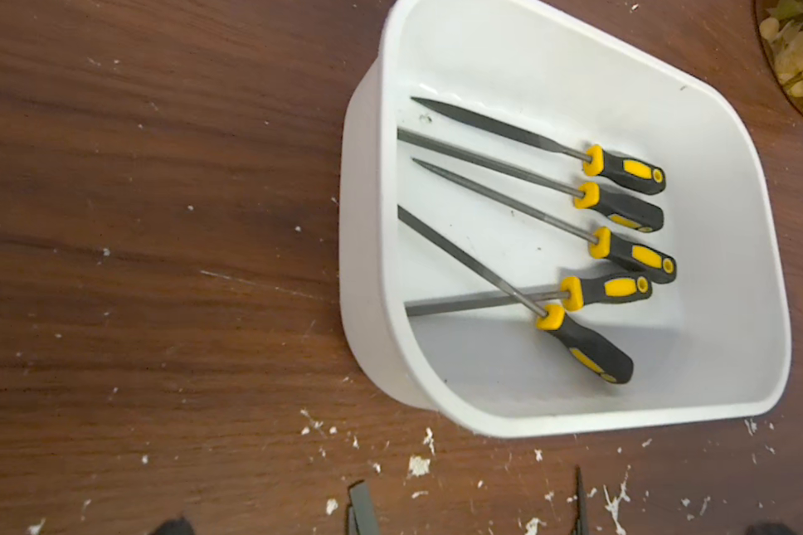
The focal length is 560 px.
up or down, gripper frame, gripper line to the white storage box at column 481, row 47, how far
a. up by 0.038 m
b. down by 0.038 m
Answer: a. up by 0.038 m
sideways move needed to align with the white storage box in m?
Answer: right by 0.008 m
